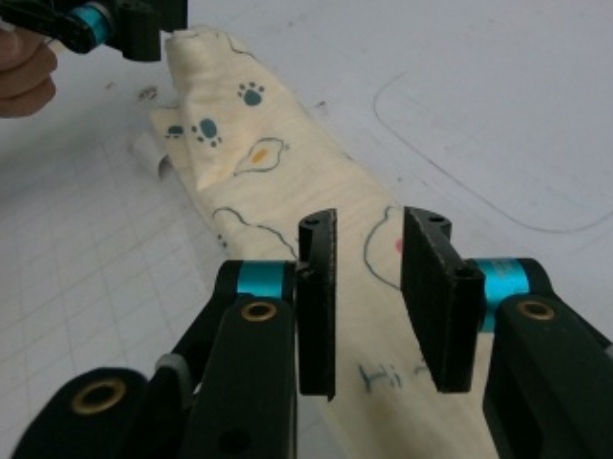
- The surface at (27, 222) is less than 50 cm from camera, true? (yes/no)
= Yes.
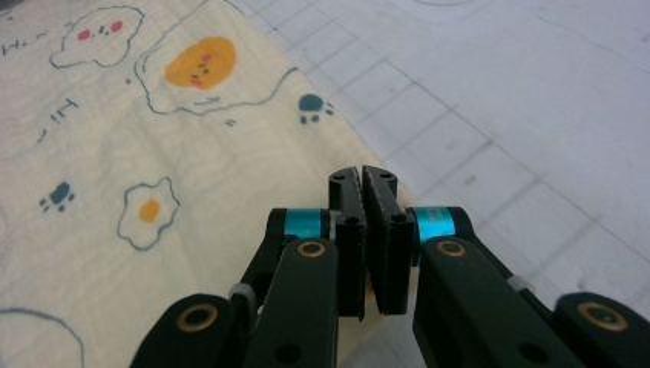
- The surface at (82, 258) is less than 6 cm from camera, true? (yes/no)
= No.
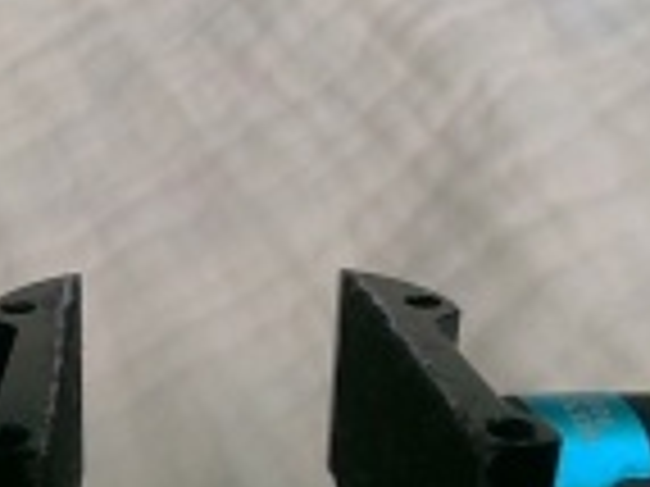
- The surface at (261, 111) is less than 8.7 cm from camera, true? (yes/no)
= No.
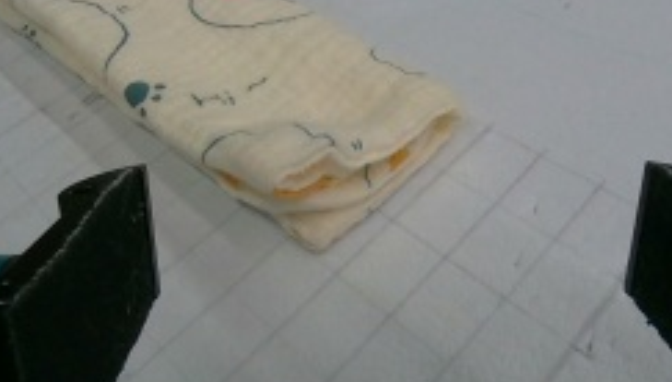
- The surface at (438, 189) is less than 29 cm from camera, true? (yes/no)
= Yes.
